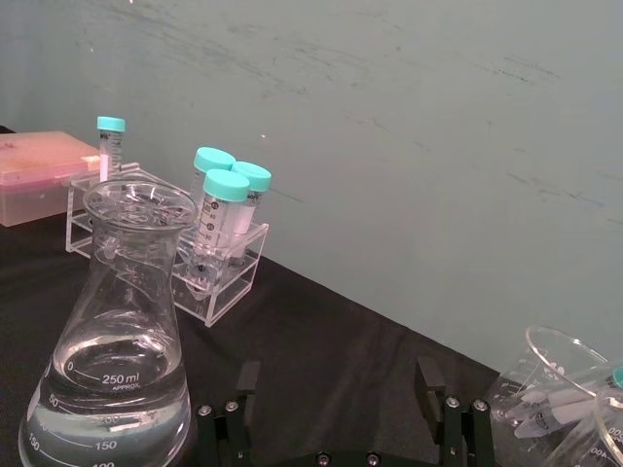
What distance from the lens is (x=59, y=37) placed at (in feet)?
2.53

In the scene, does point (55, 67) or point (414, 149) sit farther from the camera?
point (55, 67)

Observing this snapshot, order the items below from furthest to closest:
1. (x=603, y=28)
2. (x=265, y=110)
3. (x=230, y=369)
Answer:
1. (x=265, y=110)
2. (x=603, y=28)
3. (x=230, y=369)

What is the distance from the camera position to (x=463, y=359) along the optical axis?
1.305 feet

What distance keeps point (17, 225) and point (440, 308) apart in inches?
24.74

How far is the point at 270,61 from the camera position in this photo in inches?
25.53

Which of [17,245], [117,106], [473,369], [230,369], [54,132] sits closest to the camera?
[230,369]

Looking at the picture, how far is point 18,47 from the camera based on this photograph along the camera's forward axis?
81.5cm

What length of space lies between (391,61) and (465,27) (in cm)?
11.0

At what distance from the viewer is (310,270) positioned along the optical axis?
75.7 cm

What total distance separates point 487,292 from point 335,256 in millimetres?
273

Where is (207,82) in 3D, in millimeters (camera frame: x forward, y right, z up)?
(697, -188, 278)

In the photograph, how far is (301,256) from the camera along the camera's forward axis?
752 millimetres

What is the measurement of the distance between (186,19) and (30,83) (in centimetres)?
43.2

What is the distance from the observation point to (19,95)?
860mm

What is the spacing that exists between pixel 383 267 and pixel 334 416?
42.6cm

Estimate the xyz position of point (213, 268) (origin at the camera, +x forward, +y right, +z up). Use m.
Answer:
(0.311, -0.079, -0.028)

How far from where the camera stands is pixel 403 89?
59.4 centimetres

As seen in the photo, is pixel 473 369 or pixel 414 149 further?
pixel 414 149

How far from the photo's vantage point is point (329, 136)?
2.154 ft

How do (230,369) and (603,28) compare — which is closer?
(230,369)

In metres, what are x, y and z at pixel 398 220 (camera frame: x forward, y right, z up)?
(0.665, 0.152, 0.024)

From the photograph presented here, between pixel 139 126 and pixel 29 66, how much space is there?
300mm
